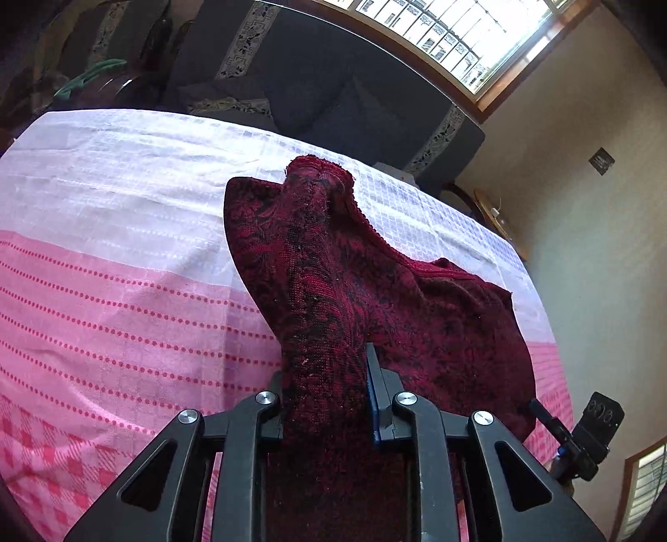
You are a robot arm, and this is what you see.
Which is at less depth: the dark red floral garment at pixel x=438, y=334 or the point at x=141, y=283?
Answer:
Going with the point at x=141, y=283.
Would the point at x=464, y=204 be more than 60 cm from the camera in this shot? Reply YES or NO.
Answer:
YES
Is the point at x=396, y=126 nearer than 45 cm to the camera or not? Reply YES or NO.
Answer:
NO
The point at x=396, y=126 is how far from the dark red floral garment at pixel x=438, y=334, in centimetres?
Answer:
Best guess: 104 cm.
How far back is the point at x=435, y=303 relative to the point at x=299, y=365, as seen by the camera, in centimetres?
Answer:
By about 11 cm.
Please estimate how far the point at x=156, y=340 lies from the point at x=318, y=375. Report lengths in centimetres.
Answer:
12 cm
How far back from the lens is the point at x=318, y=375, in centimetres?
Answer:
Estimated at 9 cm.
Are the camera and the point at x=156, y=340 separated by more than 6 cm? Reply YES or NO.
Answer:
YES
